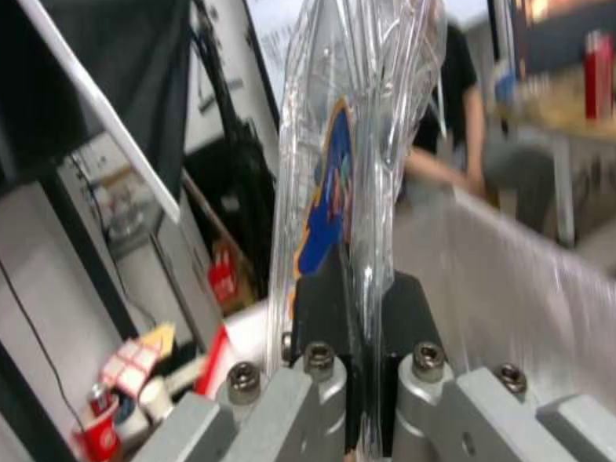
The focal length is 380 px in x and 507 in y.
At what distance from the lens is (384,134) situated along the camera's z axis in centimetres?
13.0

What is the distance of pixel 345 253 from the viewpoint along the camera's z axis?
0.127m

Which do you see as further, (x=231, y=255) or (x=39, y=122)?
(x=231, y=255)

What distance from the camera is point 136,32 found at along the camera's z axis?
3.397 feet

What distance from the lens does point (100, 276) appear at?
1227 mm

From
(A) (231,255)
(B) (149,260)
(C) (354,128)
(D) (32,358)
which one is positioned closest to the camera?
(C) (354,128)

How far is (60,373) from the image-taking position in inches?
38.18

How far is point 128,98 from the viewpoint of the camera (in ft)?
3.319

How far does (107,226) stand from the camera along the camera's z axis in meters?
1.686

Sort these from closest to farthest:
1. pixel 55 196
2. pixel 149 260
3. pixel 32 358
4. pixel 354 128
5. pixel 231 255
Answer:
pixel 354 128 → pixel 32 358 → pixel 55 196 → pixel 149 260 → pixel 231 255

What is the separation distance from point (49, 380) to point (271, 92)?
1727 millimetres

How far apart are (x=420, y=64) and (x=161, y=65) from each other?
1.092 m

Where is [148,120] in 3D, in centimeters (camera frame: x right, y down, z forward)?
(-42.9, -22.3, 105.5)

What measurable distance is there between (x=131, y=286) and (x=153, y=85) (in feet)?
2.583

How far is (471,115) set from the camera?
1.809 meters

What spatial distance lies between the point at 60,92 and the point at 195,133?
1.571m

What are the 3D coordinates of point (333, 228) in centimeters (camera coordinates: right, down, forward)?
(1.0, -0.1, 14.3)

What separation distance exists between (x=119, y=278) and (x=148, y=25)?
2.704ft

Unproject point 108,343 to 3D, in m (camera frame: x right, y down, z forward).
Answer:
(-0.631, 0.270, 1.221)

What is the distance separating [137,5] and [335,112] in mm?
1089

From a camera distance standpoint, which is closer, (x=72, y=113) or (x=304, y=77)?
(x=304, y=77)

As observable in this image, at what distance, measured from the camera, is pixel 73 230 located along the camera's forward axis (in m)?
1.159

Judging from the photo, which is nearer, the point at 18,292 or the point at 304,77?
the point at 304,77
